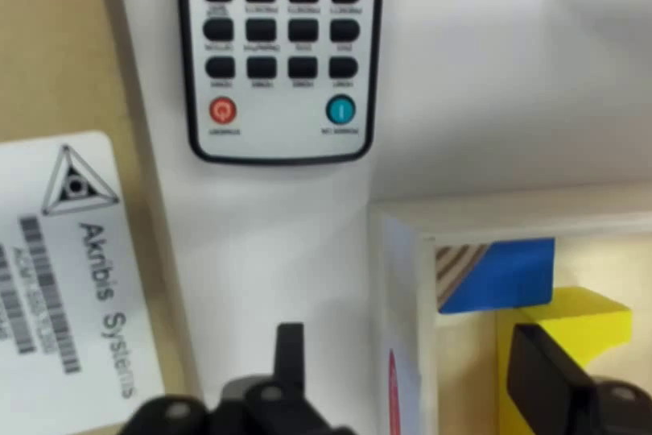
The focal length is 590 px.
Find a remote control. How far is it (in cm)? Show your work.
Position in the image: (282, 137)
Endpoints: (186, 82), (374, 82)
Span in the image = 374 - 186 = 188 px
Physical span ≈ 5.2 cm
Distance from the camera = focal length × physical span / span in the image = 590 × 5.2 / 188 = 16.3 cm
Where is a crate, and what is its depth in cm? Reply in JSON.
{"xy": [583, 208], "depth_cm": 16.8}
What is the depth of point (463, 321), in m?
0.212
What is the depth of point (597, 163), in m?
0.194
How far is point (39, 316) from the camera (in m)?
0.139
